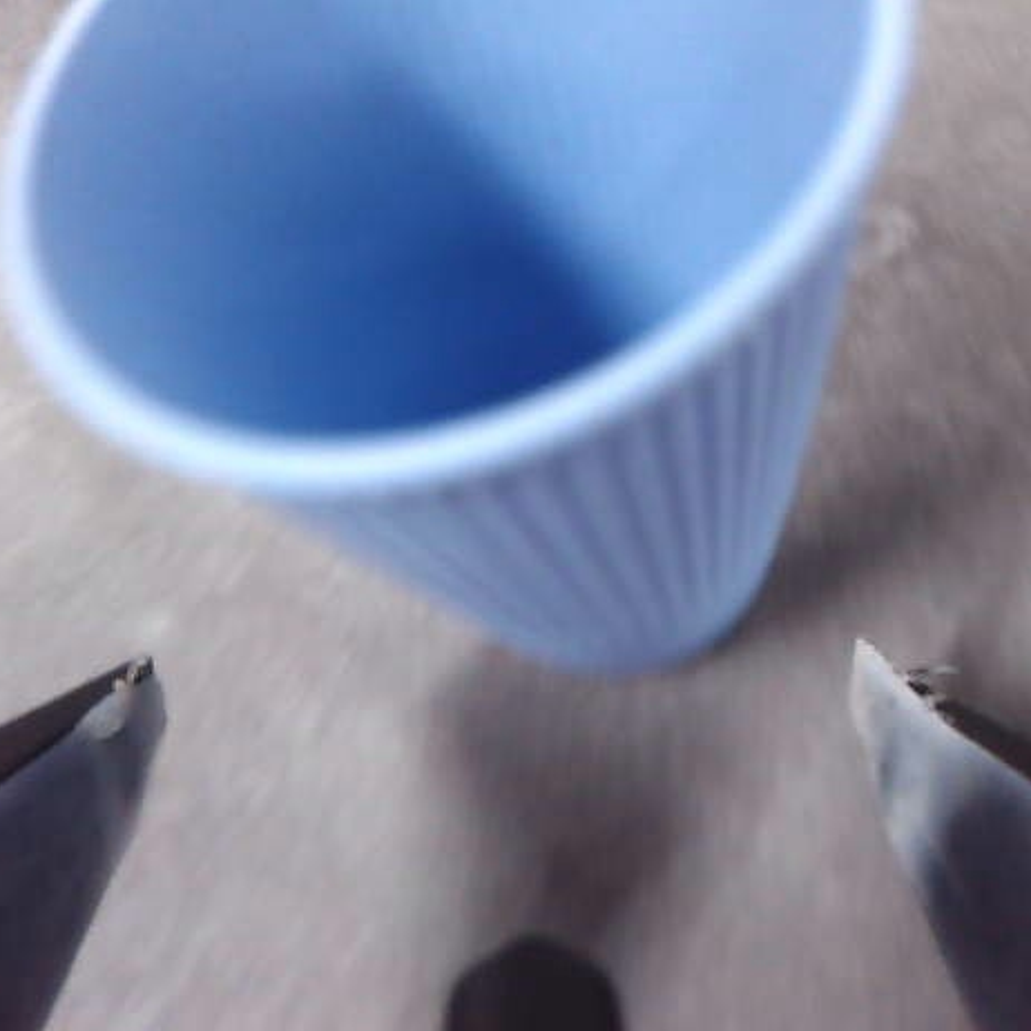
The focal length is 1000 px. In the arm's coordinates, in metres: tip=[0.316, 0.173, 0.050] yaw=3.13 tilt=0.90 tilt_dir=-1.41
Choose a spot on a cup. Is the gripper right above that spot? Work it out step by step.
Cup: at (447, 259)
Where the gripper would land: (516, 686)
Error right in the picture ≈ -0.008 m
Error up in the picture ≈ 0.064 m
Picture right, in the arm's axes = (cos(yaw), sin(yaw)) = (cos(3.13), sin(3.13)) = (-1.000, 0.012)
Picture up, in the arm's axes = (-sin(yaw), cos(yaw)) = (-0.012, -1.000)
Move = error right · picture right + error up · picture up = -0.008 · (-1.000, 0.012) + 0.064 · (-0.012, -1.000) = (0.007, -0.064) m
Goal = tip + move = (0.316, 0.173) + (0.007, -0.064) = (0.323, 0.109) m
Length of the move = √(0.007² + (-0.064)²) = 0.064 m
Lined up (within 0.02 m)? 0.064 ≥ 0.02, so no
